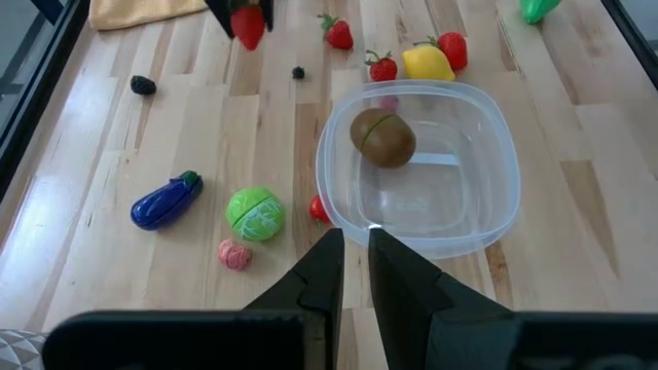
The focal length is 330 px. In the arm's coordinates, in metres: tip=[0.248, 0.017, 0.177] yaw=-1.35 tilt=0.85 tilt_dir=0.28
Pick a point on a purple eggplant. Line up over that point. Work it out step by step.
Purple eggplant: at (162, 206)
Going straight down, the gripper lands at: (363, 320)
Gap right in the picture: about -0.184 m
Gap up in the picture: about 0.101 m
Picture right, in the arm's axes = (cos(yaw), sin(yaw)) = (cos(-1.35), sin(-1.35)) = (0.219, -0.976)
Picture up, in the arm's axes = (-sin(yaw), cos(yaw)) = (0.976, 0.219)
Move = gap right * picture right + gap up * picture up = -0.184 * (0.219, -0.976) + 0.101 * (0.976, 0.219) = (0.058, 0.202) m
New position = tip + move = (0.248, 0.017) + (0.058, 0.202) = (0.306, 0.219) m
Length of the move = sqrt(0.058^2 + 0.202^2) = 0.210 m
Already lined up (within 0.02 m)? 0.210 >= 0.02, so no
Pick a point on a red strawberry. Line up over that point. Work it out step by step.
Red strawberry: at (336, 27)
Going straight down, the gripper lands at: (363, 320)
Gap right in the picture: about -0.016 m
Gap up in the picture: about 0.334 m
Picture right, in the arm's axes = (cos(yaw), sin(yaw)) = (cos(-1.35), sin(-1.35)) = (0.219, -0.976)
Picture up, in the arm's axes = (-sin(yaw), cos(yaw)) = (0.976, 0.219)
Move = gap right * picture right + gap up * picture up = -0.016 * (0.219, -0.976) + 0.334 * (0.976, 0.219) = (0.322, 0.089) m
New position = tip + move = (0.248, 0.017) + (0.322, 0.089) = (0.570, 0.106) m
Length of the move = sqrt(0.322^2 + 0.089^2) = 0.334 m
Already lined up (within 0.02 m)? 0.334 >= 0.02, so no
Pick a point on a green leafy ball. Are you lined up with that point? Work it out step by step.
Green leafy ball: at (254, 210)
Going straight down, the gripper lands at: (363, 320)
Gap right in the picture: about -0.091 m
Gap up in the picture: about 0.087 m
Picture right, in the arm's axes = (cos(yaw), sin(yaw)) = (cos(-1.35), sin(-1.35)) = (0.219, -0.976)
Picture up, in the arm's axes = (-sin(yaw), cos(yaw)) = (0.976, 0.219)
Move = gap right * picture right + gap up * picture up = -0.091 * (0.219, -0.976) + 0.087 * (0.976, 0.219) = (0.065, 0.108) m
New position = tip + move = (0.248, 0.017) + (0.065, 0.108) = (0.313, 0.125) m
Length of the move = sqrt(0.065^2 + 0.108^2) = 0.126 m
Lined up (within 0.02 m)? 0.126 >= 0.02, so no
